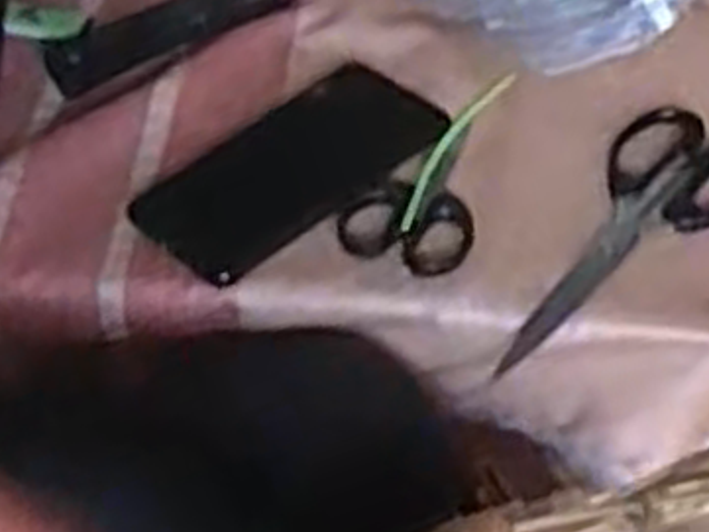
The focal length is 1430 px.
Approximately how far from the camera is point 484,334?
664 millimetres

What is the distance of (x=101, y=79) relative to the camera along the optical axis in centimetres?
77.3

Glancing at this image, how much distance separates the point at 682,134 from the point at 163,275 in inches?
10.68

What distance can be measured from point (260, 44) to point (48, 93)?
121 mm

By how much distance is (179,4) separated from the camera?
0.800m

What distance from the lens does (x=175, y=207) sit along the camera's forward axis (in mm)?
700

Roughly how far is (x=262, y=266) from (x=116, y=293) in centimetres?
7.0

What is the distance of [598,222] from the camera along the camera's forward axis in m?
0.699

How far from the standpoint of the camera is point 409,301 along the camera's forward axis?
66.7 cm

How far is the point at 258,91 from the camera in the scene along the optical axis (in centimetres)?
78.9

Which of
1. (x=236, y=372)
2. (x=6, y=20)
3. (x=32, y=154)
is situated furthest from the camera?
(x=6, y=20)

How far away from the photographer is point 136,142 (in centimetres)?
73.7

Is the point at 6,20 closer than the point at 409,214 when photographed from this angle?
No

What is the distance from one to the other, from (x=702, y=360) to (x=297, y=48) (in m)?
0.289

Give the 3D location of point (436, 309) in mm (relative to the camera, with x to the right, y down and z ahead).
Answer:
(38, 20, 664)

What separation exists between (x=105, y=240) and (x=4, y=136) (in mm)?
99

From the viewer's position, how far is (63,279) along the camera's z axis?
0.682 m

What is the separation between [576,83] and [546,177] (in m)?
0.069

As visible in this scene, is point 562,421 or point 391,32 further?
point 391,32

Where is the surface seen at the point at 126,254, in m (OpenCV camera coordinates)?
(-0.109, -0.006, 0.684)

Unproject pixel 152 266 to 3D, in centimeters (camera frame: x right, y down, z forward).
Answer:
(-9.7, 0.0, 68.3)

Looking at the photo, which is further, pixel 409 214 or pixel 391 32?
pixel 391 32

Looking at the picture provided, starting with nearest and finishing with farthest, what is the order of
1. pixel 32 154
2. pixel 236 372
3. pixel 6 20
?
pixel 236 372 < pixel 32 154 < pixel 6 20
